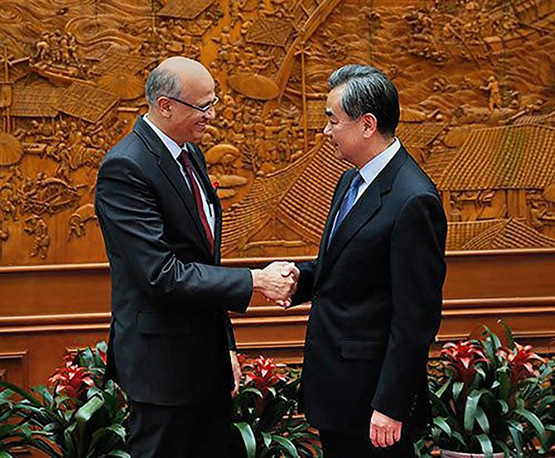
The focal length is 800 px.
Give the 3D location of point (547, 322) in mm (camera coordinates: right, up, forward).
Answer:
(1419, -491, 4211)

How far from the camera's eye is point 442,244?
7.13 ft

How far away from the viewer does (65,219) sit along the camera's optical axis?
3.99 metres

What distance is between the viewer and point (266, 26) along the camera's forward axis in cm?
405

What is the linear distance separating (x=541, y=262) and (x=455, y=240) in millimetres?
472

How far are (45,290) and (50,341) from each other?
26 centimetres

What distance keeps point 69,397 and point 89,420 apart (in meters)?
0.13

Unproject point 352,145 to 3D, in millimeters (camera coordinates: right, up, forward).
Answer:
(212, 236, 2266)

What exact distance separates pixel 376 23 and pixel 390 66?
0.75 feet

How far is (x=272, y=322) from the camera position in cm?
409

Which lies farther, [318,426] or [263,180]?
[263,180]

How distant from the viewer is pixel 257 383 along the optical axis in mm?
3244

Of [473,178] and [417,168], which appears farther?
[473,178]

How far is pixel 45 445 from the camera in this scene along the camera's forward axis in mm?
3084

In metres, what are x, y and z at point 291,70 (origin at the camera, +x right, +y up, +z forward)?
(0.07, 0.81, 4.09)

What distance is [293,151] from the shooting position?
4129mm

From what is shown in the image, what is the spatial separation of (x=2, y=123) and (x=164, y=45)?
0.88m

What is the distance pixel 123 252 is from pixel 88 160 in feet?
5.85

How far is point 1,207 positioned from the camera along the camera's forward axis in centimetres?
394

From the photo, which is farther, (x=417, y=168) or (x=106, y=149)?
(x=106, y=149)

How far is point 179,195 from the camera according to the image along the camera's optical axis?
2.38m
